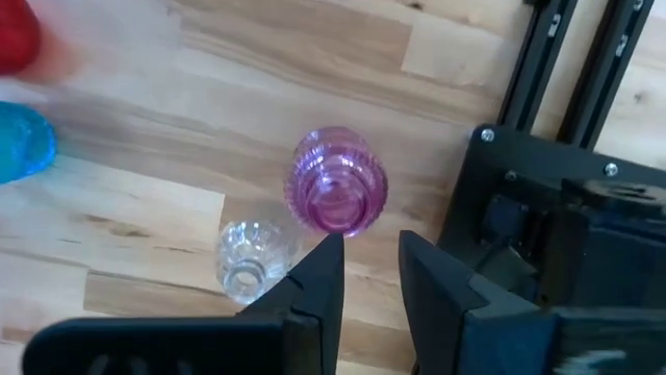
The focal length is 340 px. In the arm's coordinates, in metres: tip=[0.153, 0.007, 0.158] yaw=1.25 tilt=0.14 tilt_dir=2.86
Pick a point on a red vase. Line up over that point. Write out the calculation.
Red vase: at (19, 24)
Spot straight below the gripper: (355, 165)
Gap right in the image ≈ -0.234 m
Gap up in the image ≈ 0.102 m
Image right, in the arm's axes = (cos(yaw), sin(yaw)) = (cos(1.25), sin(1.25)) = (0.315, 0.949)
Image up, in the arm's axes = (-sin(yaw), cos(yaw)) = (-0.949, 0.315)
Move = gap right × image right + gap up × image up = -0.234 × (0.315, 0.949) + 0.102 × (-0.949, 0.315) = (-0.171, -0.190) m
Target = tip + move = (0.153, 0.007) + (-0.171, -0.190) = (-0.018, -0.183) m
Distance to move = √((-0.171)² + (-0.190)²) = 0.256 m
Lined up before moving (within 0.02 m)? 0.256 ≥ 0.02, so no
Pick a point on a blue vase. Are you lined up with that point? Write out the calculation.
Blue vase: at (26, 129)
Spot straight below the gripper: (355, 165)
Gap right in the image ≈ -0.237 m
Gap up in the image ≈ 0.031 m
Image right, in the arm's axes = (cos(yaw), sin(yaw)) = (cos(1.25), sin(1.25)) = (0.315, 0.949)
Image up, in the arm's axes = (-sin(yaw), cos(yaw)) = (-0.949, 0.315)
Move = gap right × image right + gap up × image up = -0.237 × (0.315, 0.949) + 0.031 × (-0.949, 0.315) = (-0.104, -0.215) m
Target = tip + move = (0.153, 0.007) + (-0.104, -0.215) = (0.049, -0.208) m
Distance to move = √((-0.104)² + (-0.215)²) = 0.239 m
Lined up (within 0.02 m)? 0.239 ≥ 0.02, so no
